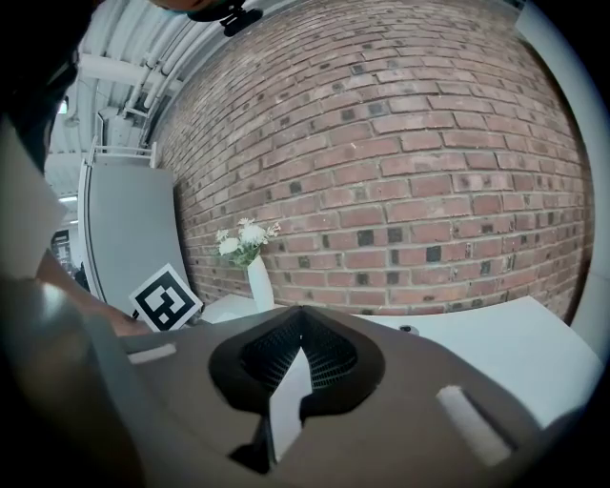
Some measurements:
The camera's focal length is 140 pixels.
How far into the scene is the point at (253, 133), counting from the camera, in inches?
It's 17.8 in away.

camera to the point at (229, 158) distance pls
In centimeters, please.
I'd estimate 51.9 cm.

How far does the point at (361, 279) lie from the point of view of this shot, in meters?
Close to 0.388 m.

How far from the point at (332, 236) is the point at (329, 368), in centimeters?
Just about 35.4 cm.

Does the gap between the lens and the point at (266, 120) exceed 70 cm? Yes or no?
no

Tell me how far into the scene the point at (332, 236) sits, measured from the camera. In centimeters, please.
The point at (332, 236) sits about 40.4 cm away.

